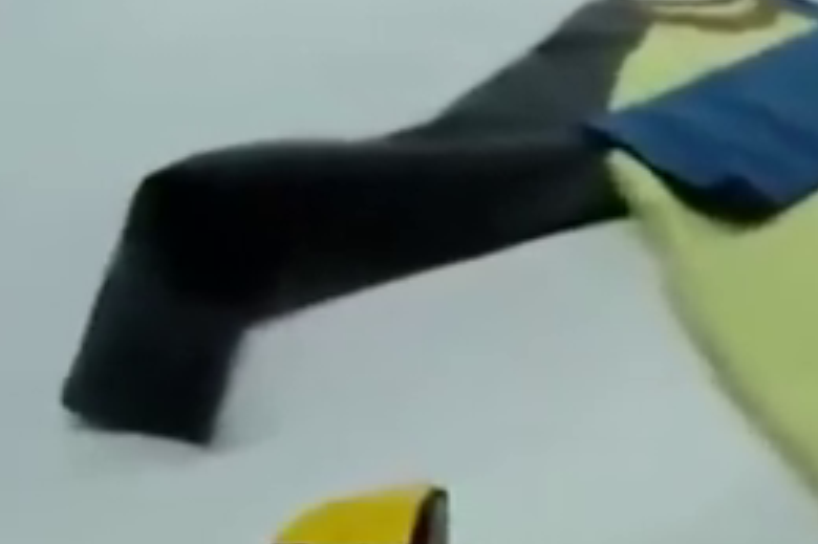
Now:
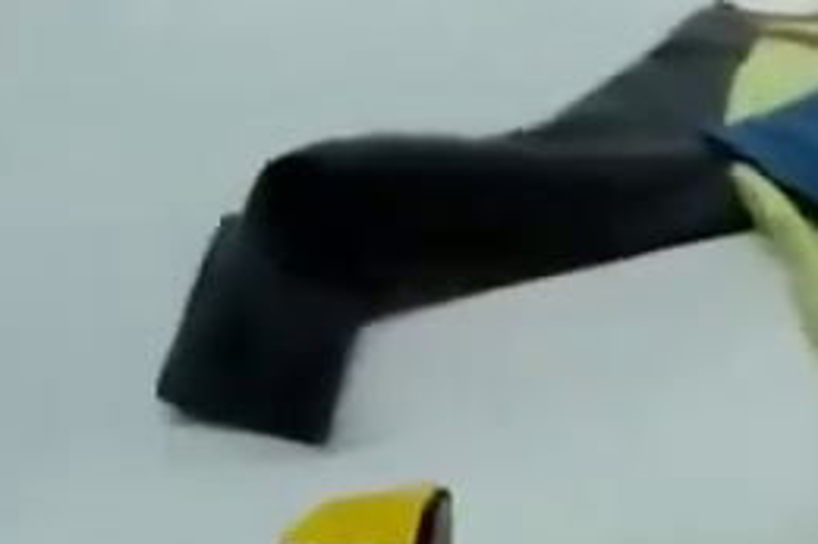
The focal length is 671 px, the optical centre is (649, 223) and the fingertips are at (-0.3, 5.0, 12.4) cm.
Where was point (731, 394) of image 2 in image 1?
[596, 382]
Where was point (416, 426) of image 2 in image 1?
[300, 424]
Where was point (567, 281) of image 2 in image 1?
[442, 275]
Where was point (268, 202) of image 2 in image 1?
[152, 216]
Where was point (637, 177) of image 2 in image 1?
[513, 169]
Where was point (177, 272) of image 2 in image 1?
[83, 289]
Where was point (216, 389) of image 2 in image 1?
[113, 397]
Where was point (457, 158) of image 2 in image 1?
[336, 162]
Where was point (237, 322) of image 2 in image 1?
[130, 332]
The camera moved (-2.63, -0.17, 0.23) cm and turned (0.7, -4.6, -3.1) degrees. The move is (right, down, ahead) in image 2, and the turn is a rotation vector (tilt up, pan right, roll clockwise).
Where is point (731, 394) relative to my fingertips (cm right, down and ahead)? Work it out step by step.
Match in image 1: (596, 382)
Lens distortion: small
With the camera's turn undone = (596, 382) rotated by (-0.7, 4.6, 3.1) degrees = (641, 388)
Disparity in x = 641 − 731 = -90 px
Pixels from centre = 641 − 649 = -8 px
Depth = (focal length × move right − pixels from centre × move ahead) / disparity = (671 × (-2.63) − (-8) × 0.23) / (-90) = (-1764.73 − (-1.84)) / (-90) = -1762.89 / (-90) = 19.6 cm
Right of the camera = (x − centre x) × depth / focal length = (731 − 649) × 19.6 / 671 = 2.4 cm
Down from the camera = (y − centre y) × depth / focal length = (394 − 223) × 19.6 / 671 = 5.0 cm
From the fingertips = (right, down, depth) − fingertips = (2.4, 5.0, 19.6) − (-0.3, 5.0, 12.4) = (2.7, 0.0, 7.2) cm
Between the fingers? no
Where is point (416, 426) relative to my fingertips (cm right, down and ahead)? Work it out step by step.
Match in image 1: (300, 424)
Lens distortion: too large to triangulate
Depth ≈ 16.4 cm
Right of the camera ≈ -6.2 cm
Down from the camera ≈ 5.4 cm
From the fingertips = (right, down, depth) − fingertips = (-6.2, 5.4, 16.4) − (-0.3, 5.0, 12.4) = (-5.9, 0.4, 4.0) cm
Between the fingers? no
